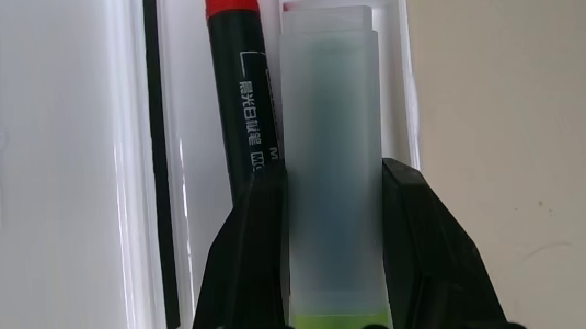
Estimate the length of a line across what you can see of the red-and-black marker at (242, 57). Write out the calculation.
Physical span: about 1.7 cm
Edge pixels: (213, 62), (264, 55)
Span in the image = sqrt((264 - 213)^2 + (62 - 55)^2) = 51 px
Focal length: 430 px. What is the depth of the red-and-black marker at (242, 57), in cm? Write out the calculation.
Depth = focal length * physical span / span in the image = 430 * 1.7 / 51 = 14.3 cm
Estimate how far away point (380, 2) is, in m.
0.142
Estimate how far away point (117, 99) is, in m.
0.140
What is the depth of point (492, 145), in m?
0.141
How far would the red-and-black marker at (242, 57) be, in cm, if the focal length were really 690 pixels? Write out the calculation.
Depth = focal length * physical span / span in the image = 690 * 1.7 / 51 = 23.0 cm
